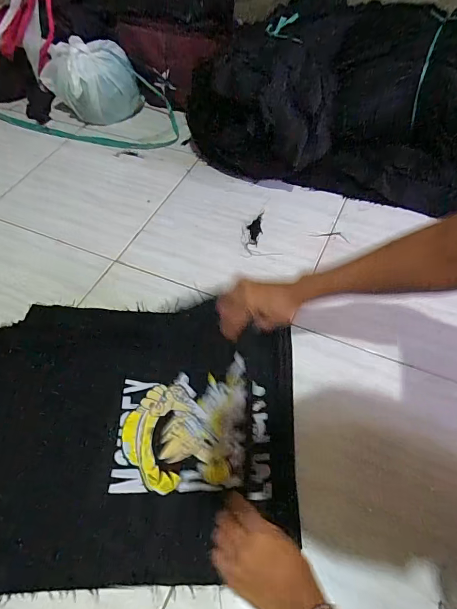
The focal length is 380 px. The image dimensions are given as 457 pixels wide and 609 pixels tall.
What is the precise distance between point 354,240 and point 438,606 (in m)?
0.625

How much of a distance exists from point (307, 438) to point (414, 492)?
166 mm

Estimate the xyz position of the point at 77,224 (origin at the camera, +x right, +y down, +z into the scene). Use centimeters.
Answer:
(-35.6, -18.9, 89.4)

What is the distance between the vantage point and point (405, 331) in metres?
0.680

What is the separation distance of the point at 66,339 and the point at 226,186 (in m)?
0.535

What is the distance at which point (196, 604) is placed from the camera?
18.52 inches

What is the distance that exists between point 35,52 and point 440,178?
4.095ft

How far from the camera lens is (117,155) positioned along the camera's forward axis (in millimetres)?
1055

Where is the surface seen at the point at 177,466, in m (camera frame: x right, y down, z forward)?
(-0.073, 0.232, 0.543)

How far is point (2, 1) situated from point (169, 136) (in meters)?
0.691

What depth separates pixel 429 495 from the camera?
0.546 m

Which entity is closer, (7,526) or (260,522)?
(260,522)

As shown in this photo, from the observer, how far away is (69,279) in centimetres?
81.1

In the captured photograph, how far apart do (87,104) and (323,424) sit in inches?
42.49

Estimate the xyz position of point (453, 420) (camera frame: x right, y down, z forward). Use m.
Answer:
(0.358, 0.184, 0.602)

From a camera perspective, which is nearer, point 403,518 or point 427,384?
point 403,518

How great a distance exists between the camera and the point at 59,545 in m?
0.526

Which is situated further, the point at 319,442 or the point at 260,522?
the point at 319,442

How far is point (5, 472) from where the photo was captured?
58.2 centimetres

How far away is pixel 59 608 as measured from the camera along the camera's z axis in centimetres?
48.5

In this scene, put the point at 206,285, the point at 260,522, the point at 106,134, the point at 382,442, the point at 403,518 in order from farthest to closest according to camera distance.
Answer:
the point at 106,134
the point at 206,285
the point at 382,442
the point at 403,518
the point at 260,522

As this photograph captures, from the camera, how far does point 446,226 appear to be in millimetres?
419

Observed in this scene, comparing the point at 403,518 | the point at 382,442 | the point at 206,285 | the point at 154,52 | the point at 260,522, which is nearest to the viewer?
the point at 260,522
